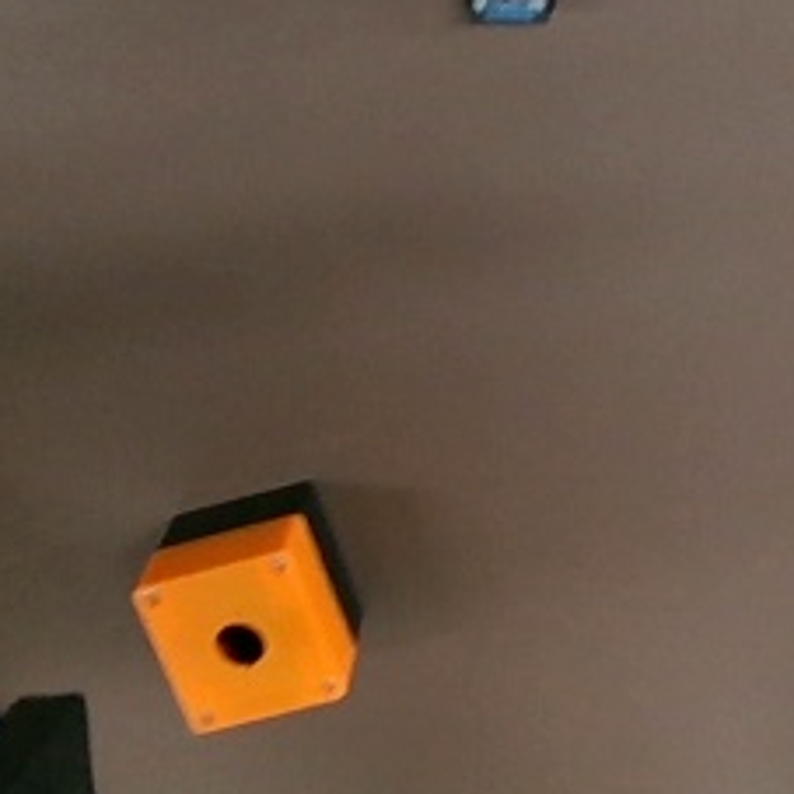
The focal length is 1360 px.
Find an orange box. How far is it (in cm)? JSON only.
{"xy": [250, 617], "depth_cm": 58.6}
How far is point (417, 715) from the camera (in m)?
0.678
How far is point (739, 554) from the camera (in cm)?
65.2
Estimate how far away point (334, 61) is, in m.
0.577
